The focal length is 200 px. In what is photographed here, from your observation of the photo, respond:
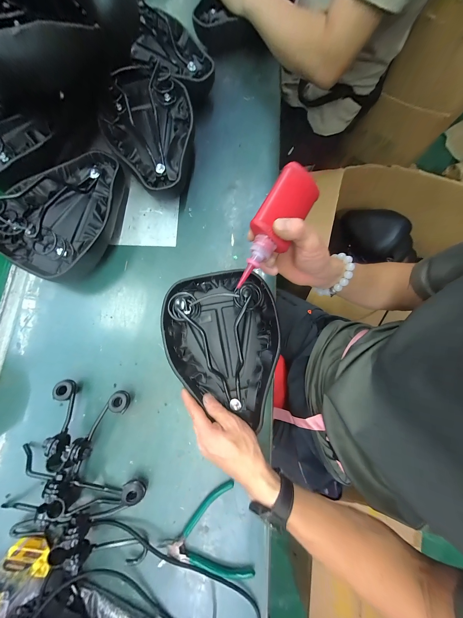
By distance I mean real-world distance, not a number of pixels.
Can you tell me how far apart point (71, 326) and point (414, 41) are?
122.8cm

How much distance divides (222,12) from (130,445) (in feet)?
3.17

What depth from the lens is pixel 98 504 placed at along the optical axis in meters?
0.33

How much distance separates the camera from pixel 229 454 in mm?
271

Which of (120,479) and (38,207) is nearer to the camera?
(120,479)

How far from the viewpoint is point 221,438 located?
27.6 centimetres

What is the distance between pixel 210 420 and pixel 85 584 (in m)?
0.32

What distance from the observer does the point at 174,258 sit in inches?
16.97

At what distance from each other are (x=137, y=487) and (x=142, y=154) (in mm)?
614

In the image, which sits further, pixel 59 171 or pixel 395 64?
pixel 395 64

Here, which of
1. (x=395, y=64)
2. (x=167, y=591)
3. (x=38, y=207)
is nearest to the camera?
(x=167, y=591)

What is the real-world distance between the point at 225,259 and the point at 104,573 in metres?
0.55

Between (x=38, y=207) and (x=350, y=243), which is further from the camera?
(x=350, y=243)

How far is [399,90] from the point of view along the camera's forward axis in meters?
0.74

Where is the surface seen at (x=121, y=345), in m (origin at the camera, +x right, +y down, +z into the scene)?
(-0.211, 0.070, 0.393)

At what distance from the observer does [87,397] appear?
37.2 centimetres

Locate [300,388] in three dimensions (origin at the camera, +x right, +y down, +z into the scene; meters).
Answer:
(0.168, 0.194, 0.500)

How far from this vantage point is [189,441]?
36.3 cm

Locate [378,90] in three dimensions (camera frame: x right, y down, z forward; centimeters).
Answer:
(46.8, -69.6, 65.3)

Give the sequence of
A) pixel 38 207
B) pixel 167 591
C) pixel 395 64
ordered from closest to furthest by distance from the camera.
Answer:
pixel 167 591 → pixel 38 207 → pixel 395 64

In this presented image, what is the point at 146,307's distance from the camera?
0.41 metres

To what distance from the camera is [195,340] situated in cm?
35.0

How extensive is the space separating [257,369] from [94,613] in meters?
0.42
